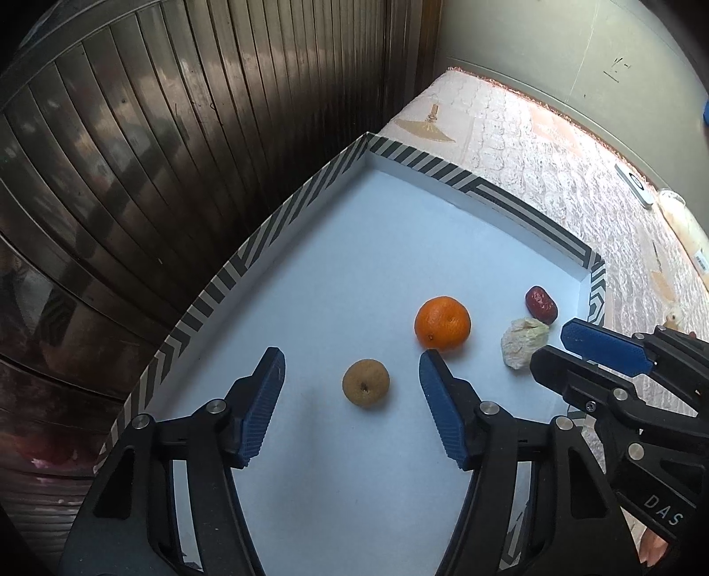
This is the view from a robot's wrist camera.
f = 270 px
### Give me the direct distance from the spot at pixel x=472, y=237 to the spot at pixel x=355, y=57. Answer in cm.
38.0 centimeters.

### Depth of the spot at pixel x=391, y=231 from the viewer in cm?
19.6 centimeters.

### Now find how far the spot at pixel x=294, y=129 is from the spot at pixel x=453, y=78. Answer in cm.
33.0 centimeters.

